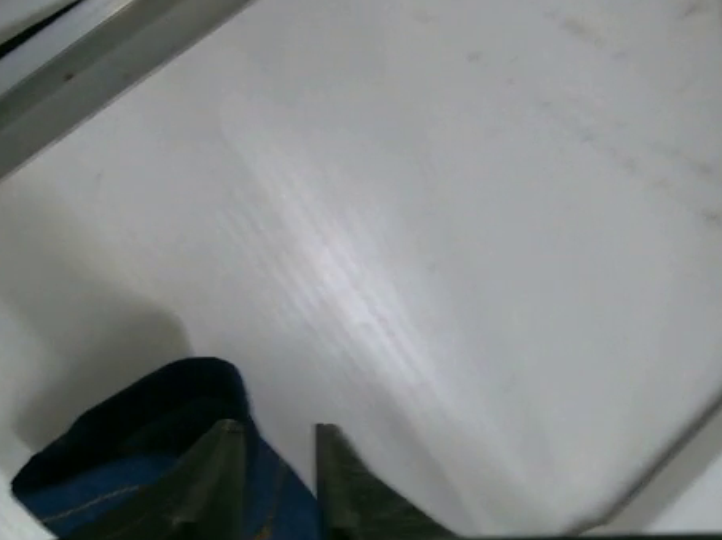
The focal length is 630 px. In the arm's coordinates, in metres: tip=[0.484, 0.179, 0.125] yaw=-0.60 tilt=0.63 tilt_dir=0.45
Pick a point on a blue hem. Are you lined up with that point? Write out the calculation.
Blue hem: at (131, 453)
Going straight down, the gripper lands at: (192, 318)
Gap right in the image ≈ -0.030 m
Gap up in the image ≈ -0.045 m
Image right, in the arm's axes = (cos(yaw), sin(yaw)) = (cos(-0.60), sin(-0.60)) = (0.825, -0.565)
Image up, in the arm's axes = (-sin(yaw), cos(yaw)) = (0.565, 0.825)
Move = gap right * image right + gap up * image up = -0.030 * (0.825, -0.565) + (-0.045) * (0.565, 0.825) = (-0.050, -0.020) m
Goal = tip + move = (0.484, 0.179) + (-0.050, -0.020) = (0.434, 0.159) m
Length of the move = sqrt((-0.050)^2 + (-0.020)^2) = 0.054 m
Lined up (within 0.02 m)? 0.054 >= 0.02, so no
